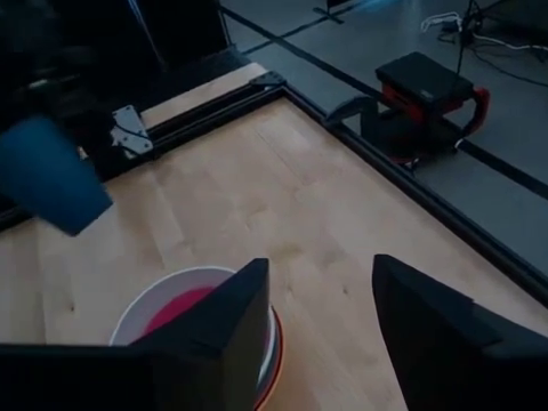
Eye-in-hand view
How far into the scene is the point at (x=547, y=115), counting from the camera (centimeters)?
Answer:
175.9 cm
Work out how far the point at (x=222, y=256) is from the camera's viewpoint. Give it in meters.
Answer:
0.519 m
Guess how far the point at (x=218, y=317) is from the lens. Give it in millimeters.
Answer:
68 mm
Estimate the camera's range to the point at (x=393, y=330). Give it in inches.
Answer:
3.5 in
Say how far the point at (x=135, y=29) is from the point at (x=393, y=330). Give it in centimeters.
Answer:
267.2 cm
